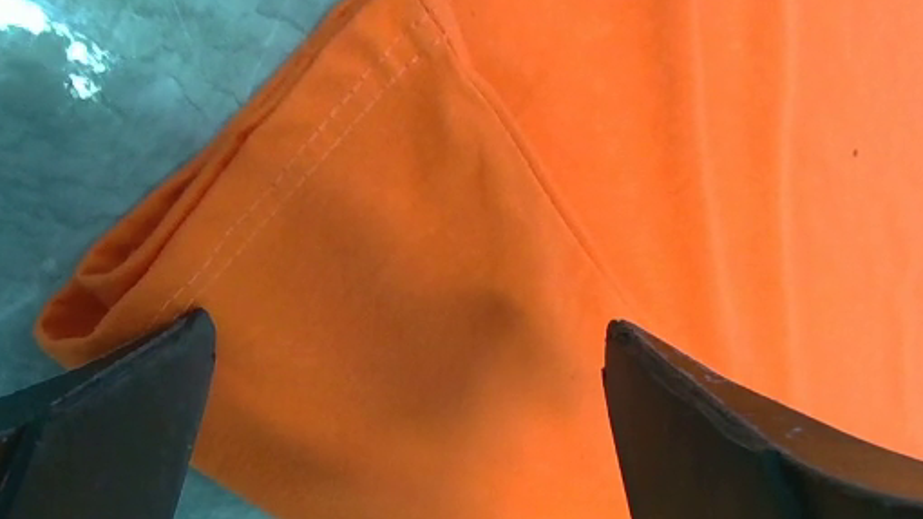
Prompt: How far does the hand have to reach forward to get level with the cloth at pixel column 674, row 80? Answer in a sentence.
Response: The approach depth from the fingertips to the cloth is about 9.6 cm.

Prompt: So is the cloth left of the fingers, or right of them? Answer in a sentence.
Response: To grasp the cloth, the jaws have to slide right.

